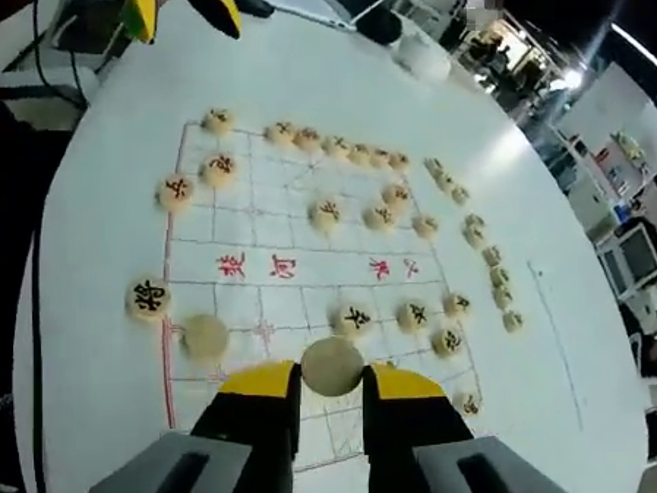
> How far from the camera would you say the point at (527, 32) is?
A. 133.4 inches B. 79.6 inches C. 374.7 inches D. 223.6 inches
A
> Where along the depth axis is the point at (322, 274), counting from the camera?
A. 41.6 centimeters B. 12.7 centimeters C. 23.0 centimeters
C
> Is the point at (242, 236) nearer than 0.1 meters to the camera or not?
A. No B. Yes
A
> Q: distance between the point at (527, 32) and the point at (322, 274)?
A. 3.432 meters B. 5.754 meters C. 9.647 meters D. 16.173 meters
B
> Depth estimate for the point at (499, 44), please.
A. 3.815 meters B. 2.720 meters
A
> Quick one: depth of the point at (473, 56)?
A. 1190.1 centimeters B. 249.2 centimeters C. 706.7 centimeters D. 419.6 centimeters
D
